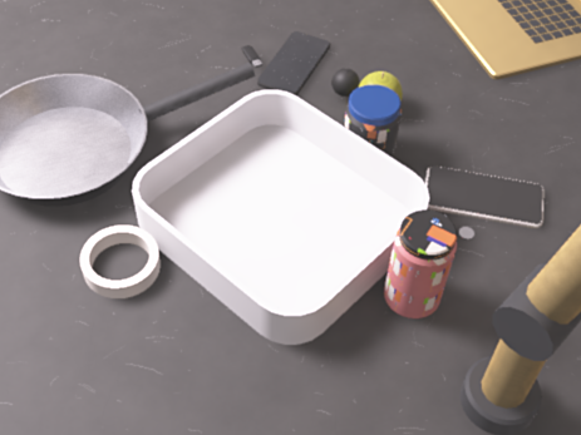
### Let me know the depth of the jar at pixel x=421, y=263. In millimetres, please. Roughly is fine. Digits only.
892

### How far off is the phone at pixel x=485, y=197 from whoever took this picture? In millimetres, please. Roughly is fine. Digits only.
1097

### Tell me how far into the scene the surface at x=215, y=216 sits, measured from the camera. In millimetres, please. Roughly is fine. Digits only.
1071

### closest to cam between the surface at x=90, y=14 and the surface at x=560, y=255?
surface at x=560, y=255

